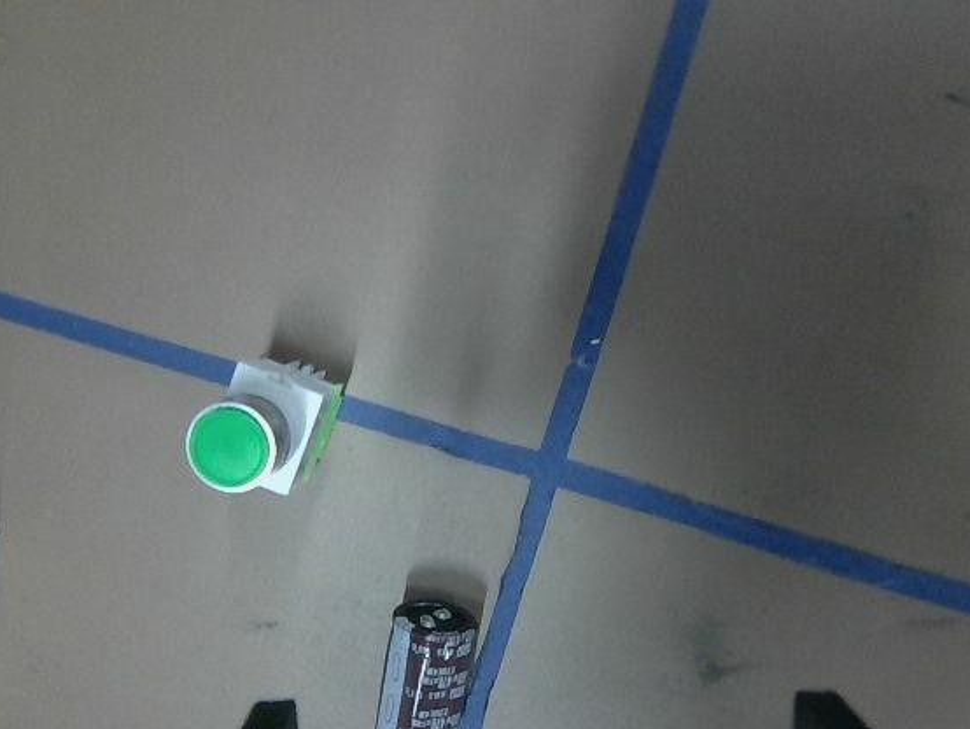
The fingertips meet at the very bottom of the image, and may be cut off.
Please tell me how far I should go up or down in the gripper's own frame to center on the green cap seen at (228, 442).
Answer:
0.044 m up
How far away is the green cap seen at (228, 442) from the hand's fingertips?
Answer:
Approximately 0.126 m
